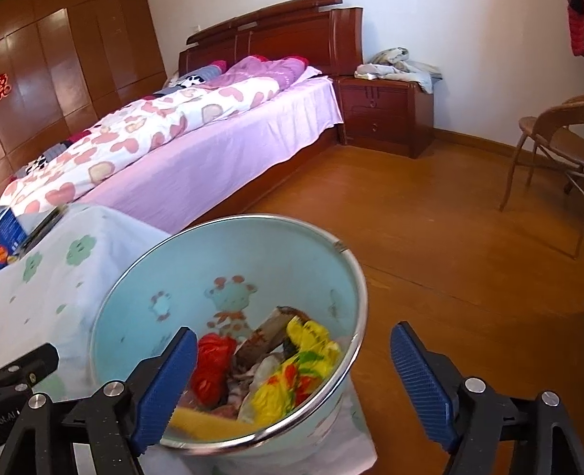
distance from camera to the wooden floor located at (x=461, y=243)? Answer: 1028 mm
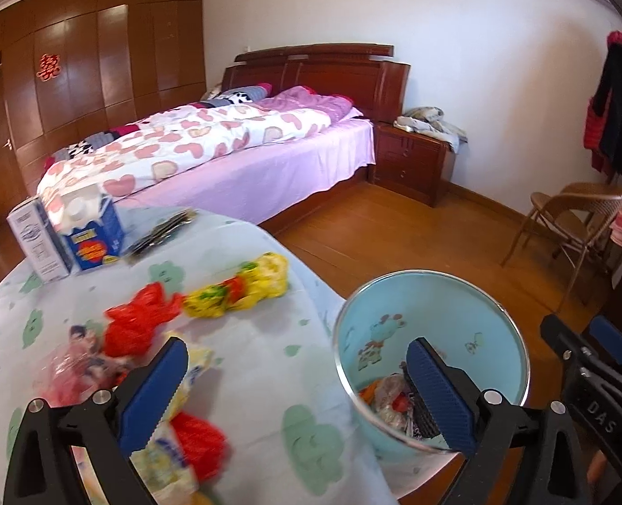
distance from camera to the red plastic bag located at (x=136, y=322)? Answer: 192 mm
